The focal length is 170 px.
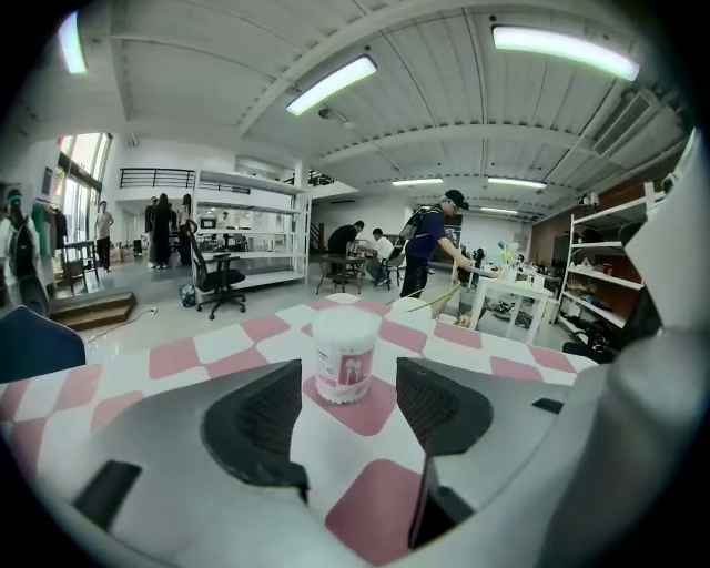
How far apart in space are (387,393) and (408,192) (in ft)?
19.112

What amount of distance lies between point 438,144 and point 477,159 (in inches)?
37.41

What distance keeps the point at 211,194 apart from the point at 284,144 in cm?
478.2

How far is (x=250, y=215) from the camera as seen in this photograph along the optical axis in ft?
19.538

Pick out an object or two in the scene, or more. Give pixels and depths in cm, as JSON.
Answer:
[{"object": "cotton swab container", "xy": [345, 355], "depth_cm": 11.7}]

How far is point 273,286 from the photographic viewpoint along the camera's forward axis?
298.8 cm

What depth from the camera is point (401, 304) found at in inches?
49.27

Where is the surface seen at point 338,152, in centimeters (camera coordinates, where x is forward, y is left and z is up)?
(311.3, 30.6, 279.9)

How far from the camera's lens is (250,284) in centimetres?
243.5

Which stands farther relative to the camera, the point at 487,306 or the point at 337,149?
the point at 337,149

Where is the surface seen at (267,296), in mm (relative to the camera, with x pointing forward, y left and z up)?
(2497, 1358, -254)

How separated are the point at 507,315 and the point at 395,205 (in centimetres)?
432.9

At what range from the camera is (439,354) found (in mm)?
204

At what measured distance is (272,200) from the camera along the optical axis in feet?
17.789

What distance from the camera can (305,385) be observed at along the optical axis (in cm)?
14.6

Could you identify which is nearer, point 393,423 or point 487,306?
point 393,423

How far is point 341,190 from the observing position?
5.267 metres

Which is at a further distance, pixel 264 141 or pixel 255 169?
pixel 255 169
